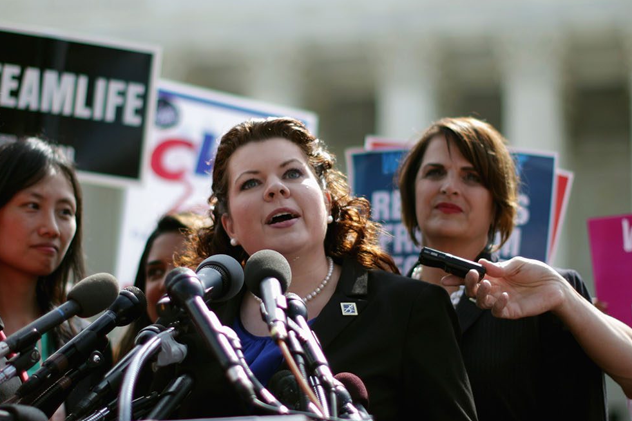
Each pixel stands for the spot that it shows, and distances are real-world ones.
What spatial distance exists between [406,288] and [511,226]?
1650 mm

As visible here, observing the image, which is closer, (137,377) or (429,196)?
(137,377)

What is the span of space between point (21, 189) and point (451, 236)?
2159 millimetres

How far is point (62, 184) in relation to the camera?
18.4ft

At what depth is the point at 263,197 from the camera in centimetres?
377

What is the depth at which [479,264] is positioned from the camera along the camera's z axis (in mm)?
3683

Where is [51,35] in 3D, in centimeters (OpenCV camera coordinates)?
(-197, -131, 806)

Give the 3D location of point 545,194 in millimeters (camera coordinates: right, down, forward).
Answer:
(1728, -119, 8131)

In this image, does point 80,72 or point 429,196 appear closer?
point 429,196

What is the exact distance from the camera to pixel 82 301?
331 centimetres

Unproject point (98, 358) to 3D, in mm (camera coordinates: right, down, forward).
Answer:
(-656, 448, 3309)

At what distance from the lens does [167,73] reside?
32.1 m

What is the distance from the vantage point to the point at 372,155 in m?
8.19

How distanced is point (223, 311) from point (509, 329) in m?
1.11

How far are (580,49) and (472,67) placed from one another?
346 cm

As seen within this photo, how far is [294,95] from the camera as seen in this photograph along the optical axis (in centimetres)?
3250

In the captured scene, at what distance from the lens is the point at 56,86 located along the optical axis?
27.0 feet

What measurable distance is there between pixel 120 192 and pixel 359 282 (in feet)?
100

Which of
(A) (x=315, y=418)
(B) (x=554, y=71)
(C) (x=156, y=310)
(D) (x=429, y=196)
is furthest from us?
(B) (x=554, y=71)

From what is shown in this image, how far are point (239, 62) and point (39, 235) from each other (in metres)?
28.1

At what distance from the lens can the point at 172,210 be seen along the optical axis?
10.4 metres

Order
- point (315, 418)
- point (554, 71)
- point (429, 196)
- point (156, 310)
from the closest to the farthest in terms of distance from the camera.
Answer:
point (315, 418) → point (429, 196) → point (156, 310) → point (554, 71)
